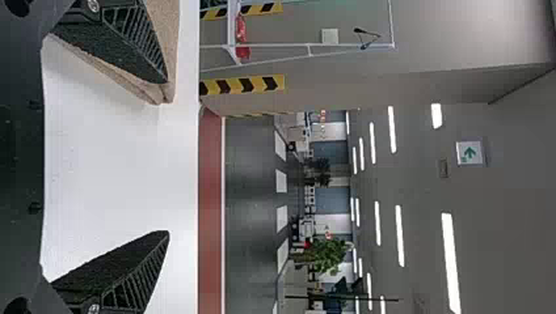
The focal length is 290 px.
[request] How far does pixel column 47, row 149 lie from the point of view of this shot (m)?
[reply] 0.26
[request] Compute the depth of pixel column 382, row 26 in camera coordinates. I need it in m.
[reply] 2.13
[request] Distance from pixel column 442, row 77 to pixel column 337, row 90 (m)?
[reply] 0.79
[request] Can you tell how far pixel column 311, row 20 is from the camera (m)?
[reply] 2.22
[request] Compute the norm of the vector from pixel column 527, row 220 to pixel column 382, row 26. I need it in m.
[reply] 1.93
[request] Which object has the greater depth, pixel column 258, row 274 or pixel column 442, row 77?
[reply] pixel column 258, row 274
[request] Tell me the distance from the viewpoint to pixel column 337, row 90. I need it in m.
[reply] 2.34
